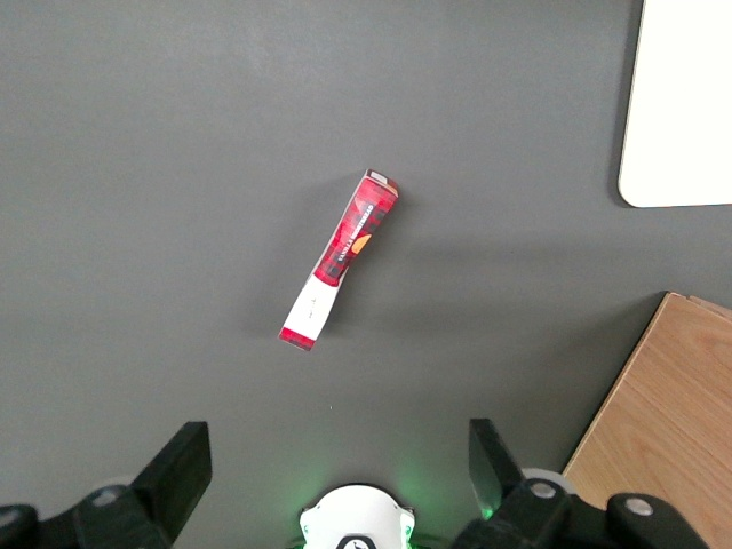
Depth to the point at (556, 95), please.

53cm, roughly.

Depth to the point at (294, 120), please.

53cm, roughly.

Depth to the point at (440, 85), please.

52cm, roughly.

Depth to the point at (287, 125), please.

54cm, roughly.

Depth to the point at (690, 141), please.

54cm, roughly.

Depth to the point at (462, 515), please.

73cm, roughly.

